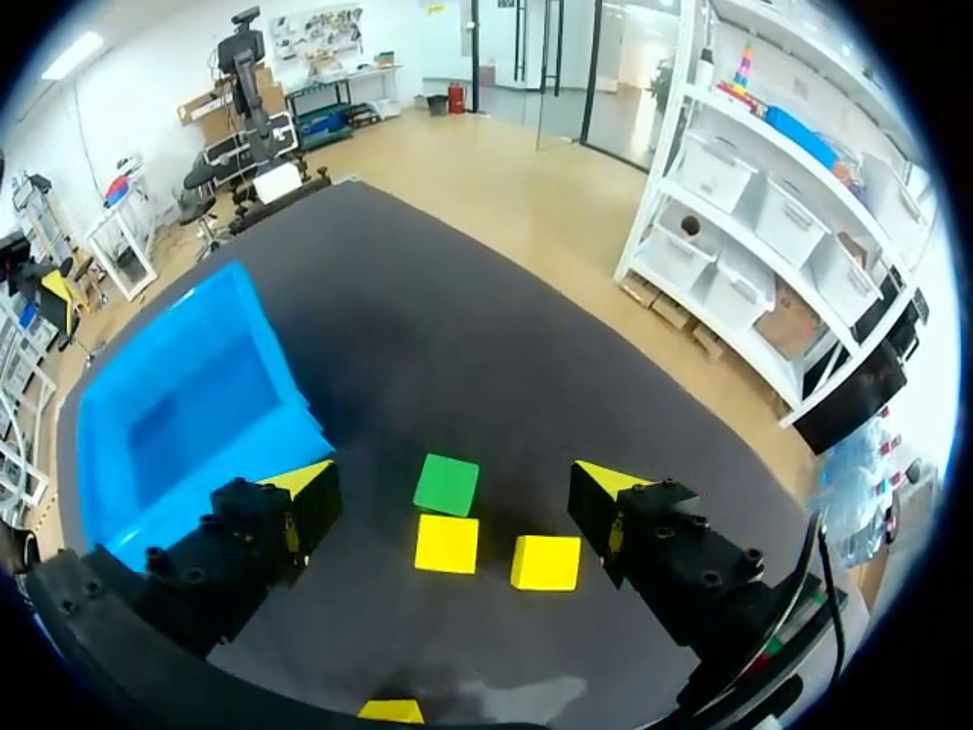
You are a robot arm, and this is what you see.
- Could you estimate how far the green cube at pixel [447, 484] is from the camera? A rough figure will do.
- I'd estimate 16 cm.
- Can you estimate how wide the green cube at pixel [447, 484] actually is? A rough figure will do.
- Around 3 cm, I'd say.
